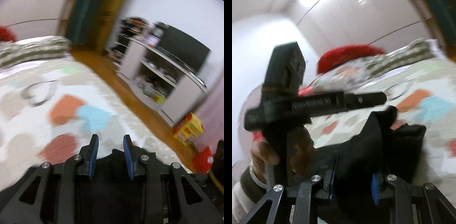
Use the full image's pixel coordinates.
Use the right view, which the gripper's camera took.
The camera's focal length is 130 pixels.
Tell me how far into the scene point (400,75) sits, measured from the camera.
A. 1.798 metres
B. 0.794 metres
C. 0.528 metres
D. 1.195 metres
C.
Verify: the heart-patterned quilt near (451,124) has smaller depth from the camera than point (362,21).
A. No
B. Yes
B.
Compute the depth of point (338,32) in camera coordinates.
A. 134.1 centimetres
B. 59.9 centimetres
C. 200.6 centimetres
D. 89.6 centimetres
C.
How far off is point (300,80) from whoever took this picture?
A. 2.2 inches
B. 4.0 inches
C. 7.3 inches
C.
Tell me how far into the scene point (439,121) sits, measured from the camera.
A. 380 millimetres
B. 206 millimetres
B.
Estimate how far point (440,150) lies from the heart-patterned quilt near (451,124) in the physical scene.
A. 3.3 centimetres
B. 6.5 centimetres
B.
